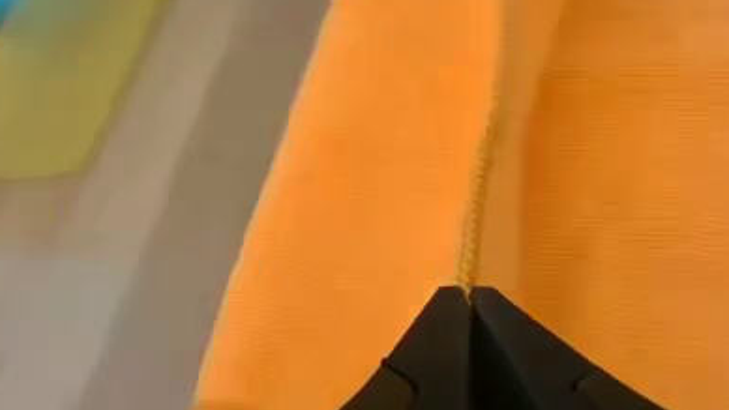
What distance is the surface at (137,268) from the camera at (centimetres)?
Close to 25.7 cm.
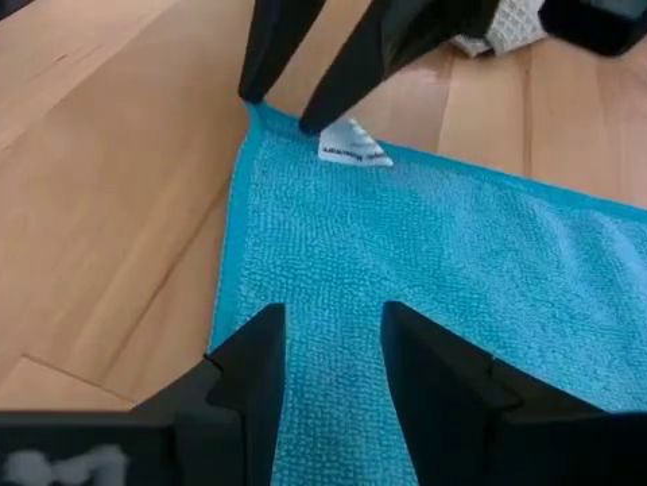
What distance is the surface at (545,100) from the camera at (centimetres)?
Close to 25.1 cm.
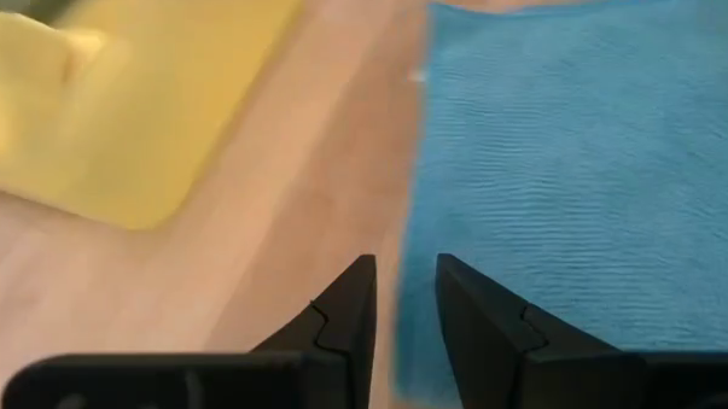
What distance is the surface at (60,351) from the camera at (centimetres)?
Close to 16.1 cm.
